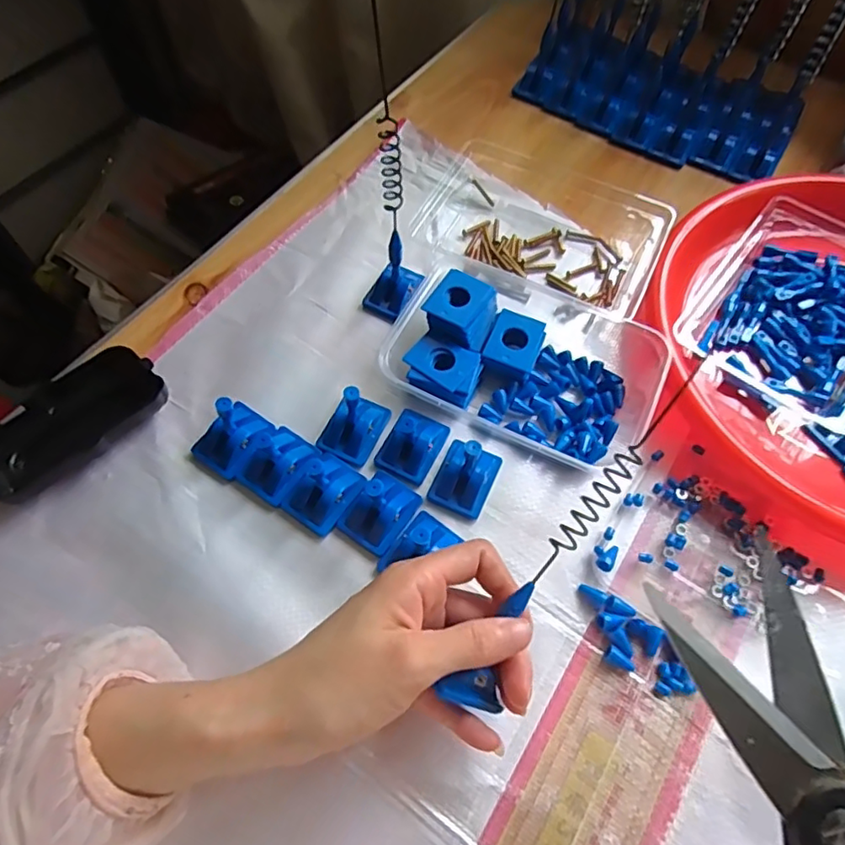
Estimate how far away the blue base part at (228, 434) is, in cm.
35.3
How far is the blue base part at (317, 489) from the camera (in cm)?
34.9
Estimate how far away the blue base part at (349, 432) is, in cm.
35.8
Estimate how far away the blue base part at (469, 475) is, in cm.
34.6
